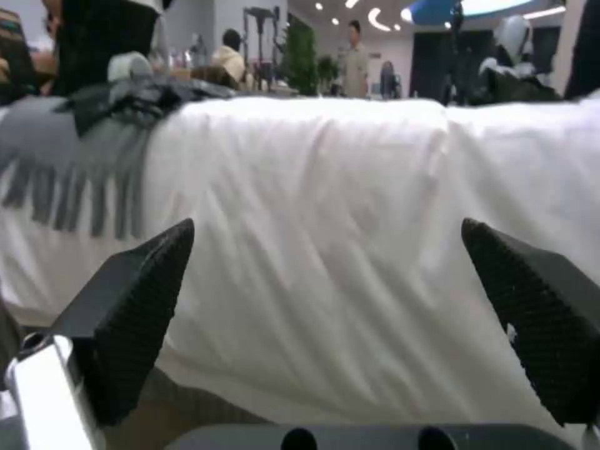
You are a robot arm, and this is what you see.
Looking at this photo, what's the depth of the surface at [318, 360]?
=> roughly 36.1 centimeters
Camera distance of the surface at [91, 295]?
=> roughly 7.8 centimeters
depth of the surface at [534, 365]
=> roughly 8.3 centimeters
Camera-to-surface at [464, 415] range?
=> roughly 30.4 centimeters
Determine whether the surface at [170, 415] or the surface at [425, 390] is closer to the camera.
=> the surface at [425, 390]
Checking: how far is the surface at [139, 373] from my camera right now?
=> roughly 8.5 centimeters
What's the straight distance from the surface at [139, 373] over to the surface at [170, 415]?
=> roughly 74.8 centimeters
